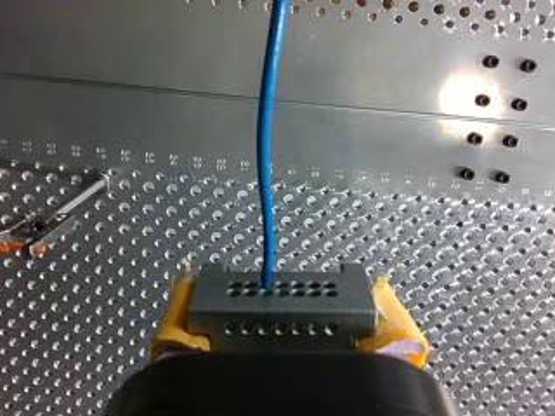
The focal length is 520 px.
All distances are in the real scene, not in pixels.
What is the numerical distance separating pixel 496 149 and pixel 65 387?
17.63 inches

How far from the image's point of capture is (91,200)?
1.463ft

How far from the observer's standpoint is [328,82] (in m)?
0.422

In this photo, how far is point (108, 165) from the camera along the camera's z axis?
43.8 cm

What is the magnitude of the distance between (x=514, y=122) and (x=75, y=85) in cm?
35.6

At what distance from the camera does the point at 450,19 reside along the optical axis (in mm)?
410

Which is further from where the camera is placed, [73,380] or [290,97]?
[73,380]

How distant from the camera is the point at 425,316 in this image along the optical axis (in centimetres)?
48.2

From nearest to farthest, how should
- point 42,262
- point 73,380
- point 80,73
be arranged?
point 80,73 < point 42,262 < point 73,380

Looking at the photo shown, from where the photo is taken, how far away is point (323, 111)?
0.428m

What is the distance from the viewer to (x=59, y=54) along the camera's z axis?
16.26 inches

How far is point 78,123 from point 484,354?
419 millimetres

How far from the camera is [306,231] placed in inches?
17.97

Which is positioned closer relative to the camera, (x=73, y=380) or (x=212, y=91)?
(x=212, y=91)

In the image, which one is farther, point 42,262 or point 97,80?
point 42,262

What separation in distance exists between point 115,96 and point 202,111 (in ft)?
0.230

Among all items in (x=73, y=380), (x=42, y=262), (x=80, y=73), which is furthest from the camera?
(x=73, y=380)

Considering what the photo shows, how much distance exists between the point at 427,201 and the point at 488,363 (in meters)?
0.175

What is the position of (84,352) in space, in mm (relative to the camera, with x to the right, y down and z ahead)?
(-181, 136, 486)

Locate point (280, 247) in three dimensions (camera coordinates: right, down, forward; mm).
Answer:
(2, 35, 460)

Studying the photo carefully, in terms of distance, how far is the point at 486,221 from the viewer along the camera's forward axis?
17.96 inches

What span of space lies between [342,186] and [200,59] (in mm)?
155

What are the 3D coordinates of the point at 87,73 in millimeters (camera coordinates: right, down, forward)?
(-150, -106, 417)
